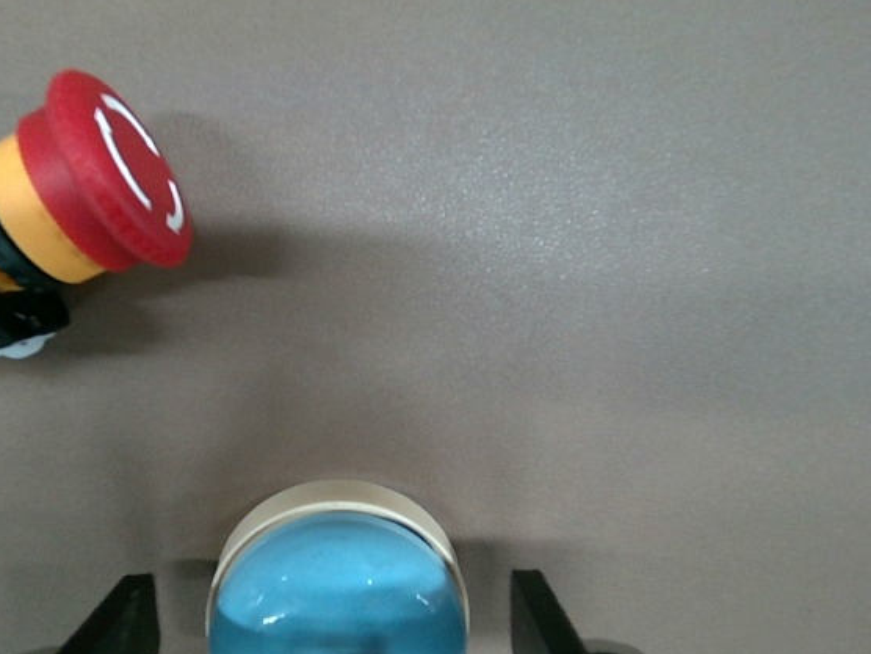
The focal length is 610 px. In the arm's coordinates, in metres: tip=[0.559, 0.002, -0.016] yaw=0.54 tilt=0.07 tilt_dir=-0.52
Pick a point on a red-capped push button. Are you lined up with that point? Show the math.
Red-capped push button: pixel (33, 234)
Where the gripper would land: (333, 584)
Error right in the image ≈ -0.050 m
Error up in the image ≈ 0.092 m
Image right, in the arm's axes = (cos(yaw), sin(yaw)) = (cos(0.54), sin(0.54)) = (0.858, 0.514)
Image up, in the arm's axes = (-sin(yaw), cos(yaw)) = (-0.514, 0.858)
Move = error right × image right + error up × image up = -0.050 × (0.858, 0.514) + 0.092 × (-0.514, 0.858) = (-0.090, 0.053) m
Goal = tip + move = (0.559, 0.002) + (-0.090, 0.053) = (0.469, 0.055) m
Distance to move = √((-0.090)² + 0.053²) = 0.104 m
Lined up (within 0.02 m)? 0.104 ≥ 0.02, so no
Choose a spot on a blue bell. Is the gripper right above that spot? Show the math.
Blue bell: pixel (337, 612)
Where the gripper would land: (333, 584)
Error right in the image ≈ 0.003 m
Error up in the image ≈ 0.018 m (measured in the arm's xy plane; from this camera angle, the point appears below the landing spot)
Image right, in the arm's axes = (cos(yaw), sin(yaw)) = (cos(0.54), sin(0.54)) = (0.858, 0.514)
Image up, in the arm's axes = (-sin(yaw), cos(yaw)) = (-0.514, 0.858)
Move = error right × image right + error up × image up = 0.003 × (0.858, 0.514) + 0.018 × (-0.514, 0.858) = (-0.007, 0.017) m
Goal = tip + move = (0.559, 0.002) + (-0.007, 0.017) = (0.552, 0.019) m
Distance to move = √((-0.007)² + 0.017²) = 0.018 m
Lined up (within 0.02 m)? 0.018 < 0.02, so yes
